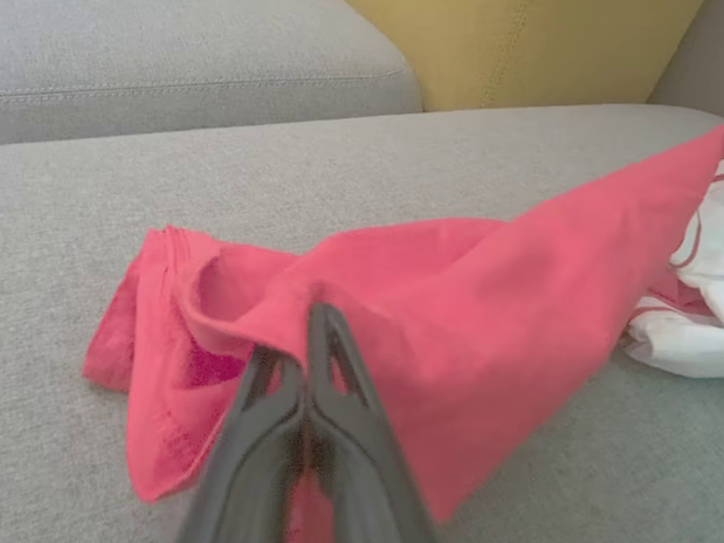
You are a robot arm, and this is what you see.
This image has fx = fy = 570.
Prompt: distance camera the spot at <288, 412>
Use a full sentence.
Response: As far as I can tell, the spot at <288, 412> is 7.7 centimetres from the camera.

Prompt: Check: the spot at <229, 541> nearer than 3 centimetres to camera? Answer yes or no.
Response: No.

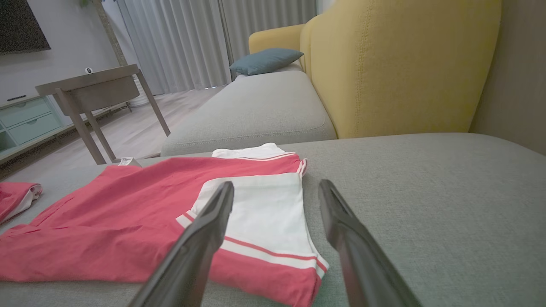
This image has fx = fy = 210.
Prompt: distance camera the spot at <263, 69>
Use a full sentence.
Response: As far as I can tell, the spot at <263, 69> is 155.8 centimetres from the camera.

Prompt: Check: the spot at <47, 39> nearer than 100 centimetres to camera? Answer yes or no.
Response: No.

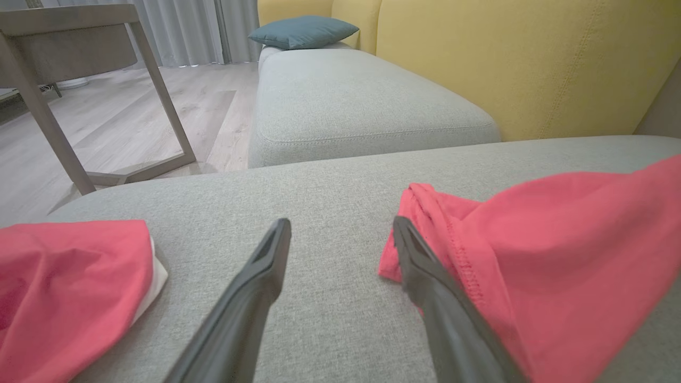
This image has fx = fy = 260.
Prompt: distance camera the spot at <380, 289>
Use a full sentence.
Response: As far as I can tell, the spot at <380, 289> is 17.5 centimetres from the camera.

Prompt: Check: the spot at <294, 304> nearer than 40 centimetres to camera? Answer yes or no.
Response: Yes.

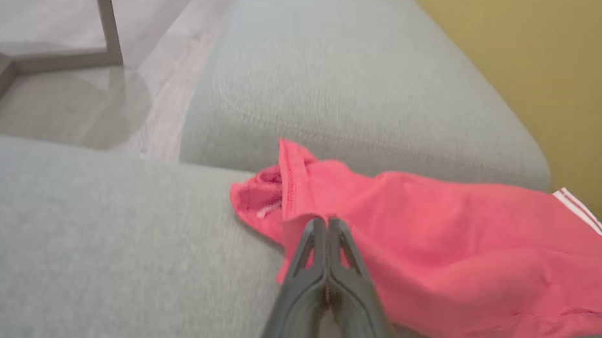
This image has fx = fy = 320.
Prompt: distance camera the spot at <403, 35>
Use a full sentence.
Response: As far as I can tell, the spot at <403, 35> is 64.4 centimetres from the camera.

Prompt: Check: the spot at <488, 127> nearer than 90 centimetres to camera? Answer yes or no.
Response: Yes.

